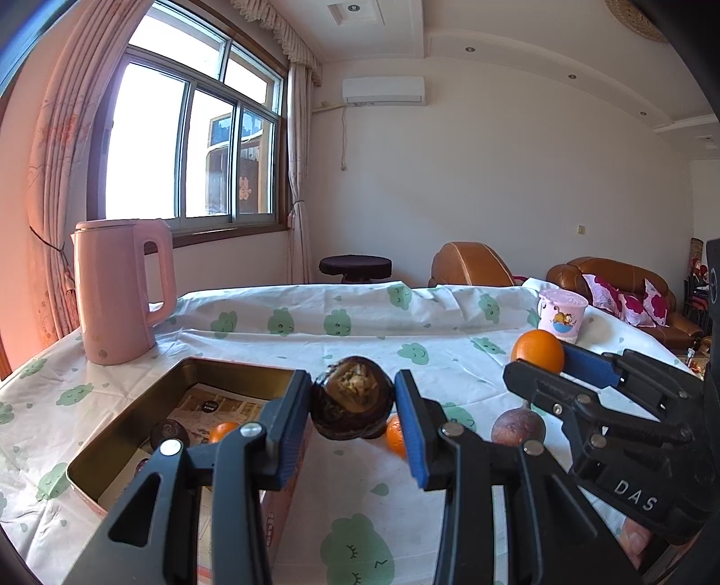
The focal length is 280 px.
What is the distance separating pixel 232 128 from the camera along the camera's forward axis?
4.960 feet

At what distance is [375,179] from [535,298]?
223.2 cm

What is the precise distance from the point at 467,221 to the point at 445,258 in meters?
0.874

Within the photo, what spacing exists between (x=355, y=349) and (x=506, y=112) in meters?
2.887

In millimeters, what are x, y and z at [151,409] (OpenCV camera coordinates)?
(-191, 97, 198)

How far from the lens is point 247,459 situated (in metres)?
0.066

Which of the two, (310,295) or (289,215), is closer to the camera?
(310,295)

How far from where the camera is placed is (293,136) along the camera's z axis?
199.8cm

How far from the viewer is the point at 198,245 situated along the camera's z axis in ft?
4.383

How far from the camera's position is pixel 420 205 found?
7.780 feet

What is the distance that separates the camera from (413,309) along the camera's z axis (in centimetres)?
46.6

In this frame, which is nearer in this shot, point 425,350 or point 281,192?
point 425,350

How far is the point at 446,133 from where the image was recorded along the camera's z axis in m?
2.102

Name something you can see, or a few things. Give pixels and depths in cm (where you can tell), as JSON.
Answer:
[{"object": "small orange", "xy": [224, 430]}, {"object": "dark brown mangosteen", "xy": [352, 397], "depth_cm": 10.9}, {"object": "pink kettle", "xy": [119, 290], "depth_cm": 29.7}, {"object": "dark fruit", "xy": [169, 432], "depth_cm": 17.8}, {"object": "open metal tin", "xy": [134, 415], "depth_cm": 17.2}]

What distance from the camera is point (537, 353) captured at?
0.124m

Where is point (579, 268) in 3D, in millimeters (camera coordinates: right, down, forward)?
(2165, -379, 1944)

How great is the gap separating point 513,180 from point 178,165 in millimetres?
2689

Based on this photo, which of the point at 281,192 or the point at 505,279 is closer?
the point at 505,279
